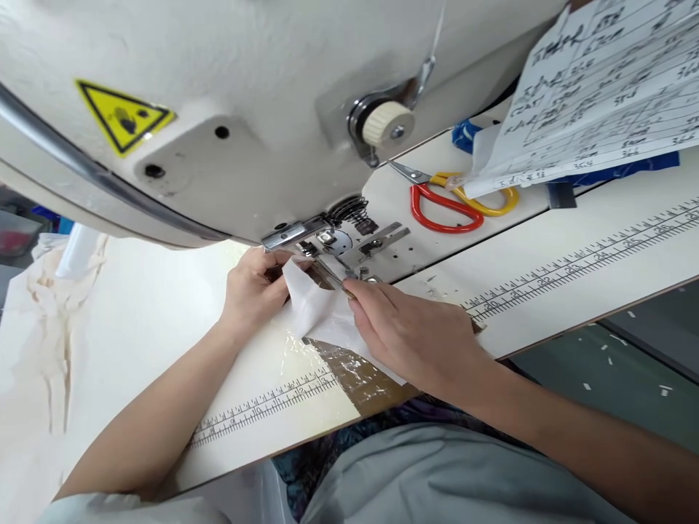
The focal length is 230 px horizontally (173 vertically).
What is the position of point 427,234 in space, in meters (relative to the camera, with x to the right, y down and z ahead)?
(0.081, -0.038, 0.262)

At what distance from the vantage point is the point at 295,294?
0.721 feet

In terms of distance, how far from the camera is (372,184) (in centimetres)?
30.4

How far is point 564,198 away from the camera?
247 mm

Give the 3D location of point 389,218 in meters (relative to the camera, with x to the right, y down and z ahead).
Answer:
(0.045, -0.069, 0.285)

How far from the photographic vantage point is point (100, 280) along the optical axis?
1.070 ft

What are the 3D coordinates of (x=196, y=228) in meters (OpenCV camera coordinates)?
(-0.066, -0.019, 0.091)

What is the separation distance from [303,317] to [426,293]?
4.84 inches

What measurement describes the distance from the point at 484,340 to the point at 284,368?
186 mm

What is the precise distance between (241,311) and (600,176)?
35.7 centimetres

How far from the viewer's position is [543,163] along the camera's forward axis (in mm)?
178

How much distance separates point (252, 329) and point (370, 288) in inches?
4.97

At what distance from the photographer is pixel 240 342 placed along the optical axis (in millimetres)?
210

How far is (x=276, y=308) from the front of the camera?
0.719 feet

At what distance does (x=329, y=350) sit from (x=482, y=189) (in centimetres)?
23.1

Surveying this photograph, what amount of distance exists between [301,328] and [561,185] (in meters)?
0.31

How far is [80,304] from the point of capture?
31.3cm

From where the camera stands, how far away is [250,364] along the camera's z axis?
0.769ft
